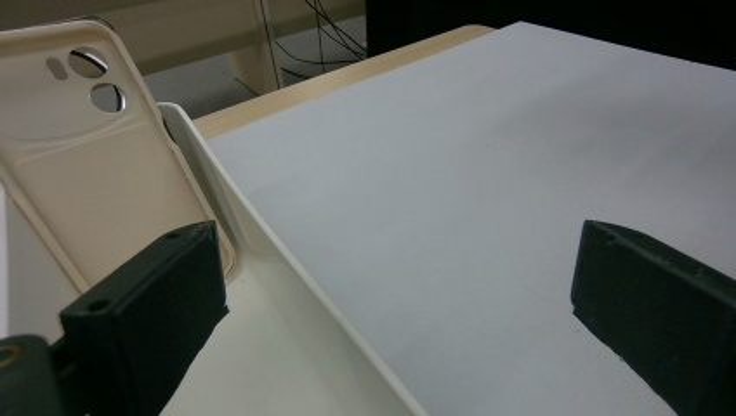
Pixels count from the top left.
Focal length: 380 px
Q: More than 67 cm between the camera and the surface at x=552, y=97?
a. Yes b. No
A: b. No
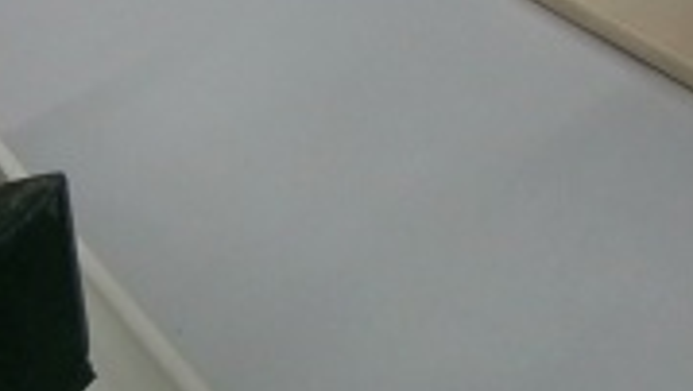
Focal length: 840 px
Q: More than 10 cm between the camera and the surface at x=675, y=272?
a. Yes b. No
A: a. Yes
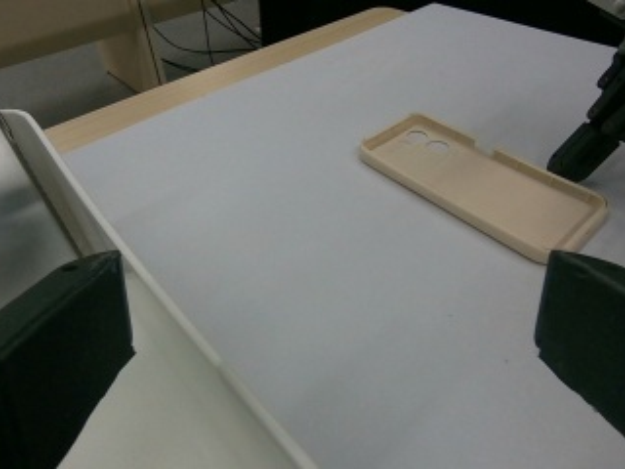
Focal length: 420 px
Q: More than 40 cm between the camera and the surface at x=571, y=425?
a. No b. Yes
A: a. No
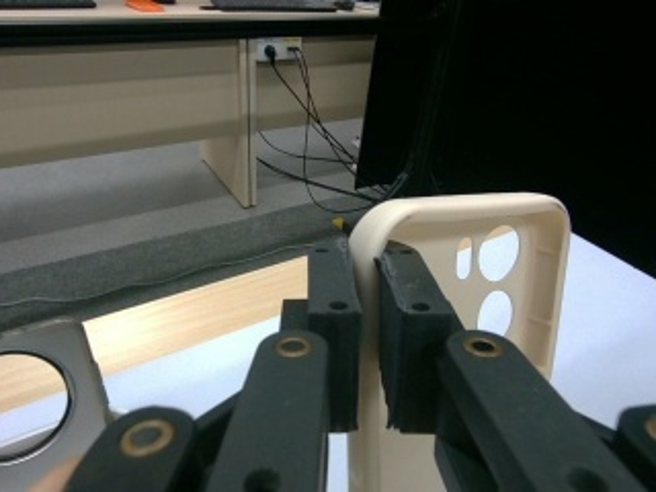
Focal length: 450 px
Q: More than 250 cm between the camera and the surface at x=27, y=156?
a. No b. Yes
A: a. No
